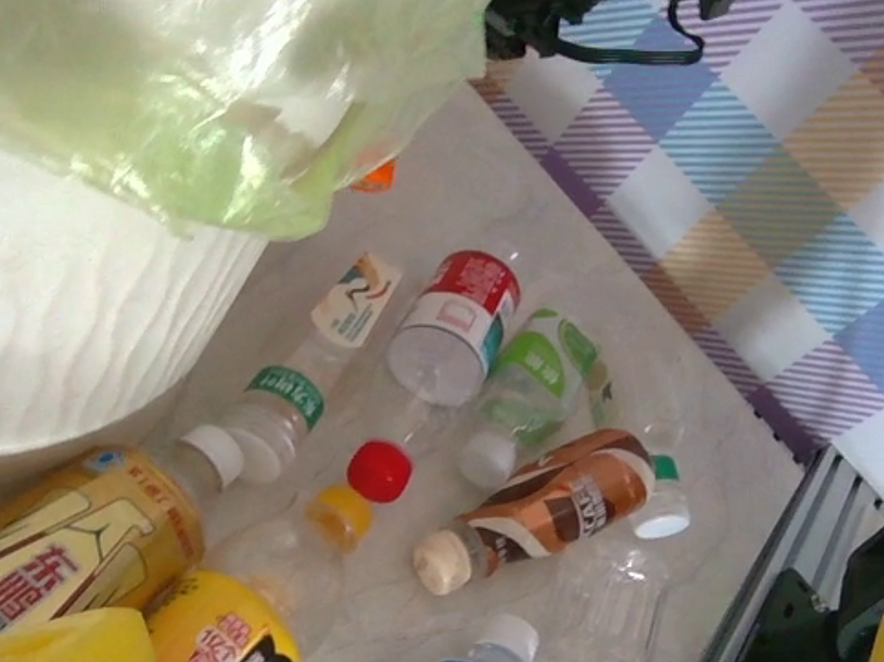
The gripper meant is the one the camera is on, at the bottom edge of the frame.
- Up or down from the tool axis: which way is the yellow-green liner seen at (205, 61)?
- Up
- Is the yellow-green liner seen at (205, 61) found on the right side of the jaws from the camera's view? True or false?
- False
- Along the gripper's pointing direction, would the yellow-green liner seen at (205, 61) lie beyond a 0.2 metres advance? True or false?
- False
